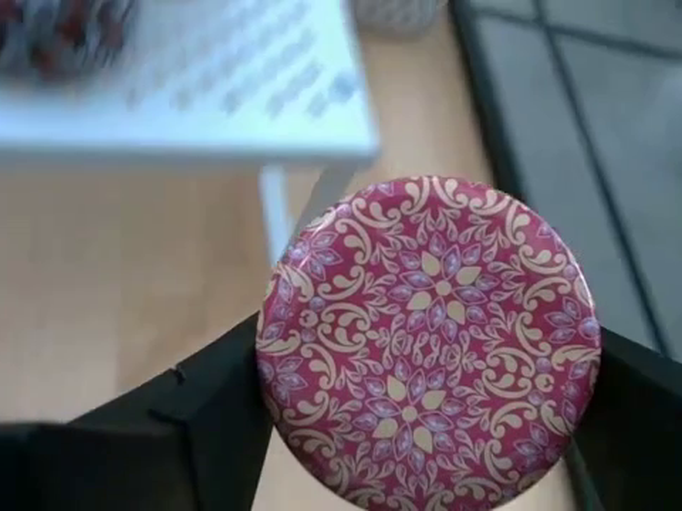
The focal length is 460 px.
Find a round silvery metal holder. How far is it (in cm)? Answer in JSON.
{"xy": [43, 40], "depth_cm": 13.8}
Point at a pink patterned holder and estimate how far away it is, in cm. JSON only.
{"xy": [428, 341], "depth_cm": 8.2}
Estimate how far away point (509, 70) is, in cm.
191.8
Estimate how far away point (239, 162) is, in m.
0.164
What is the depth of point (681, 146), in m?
2.234
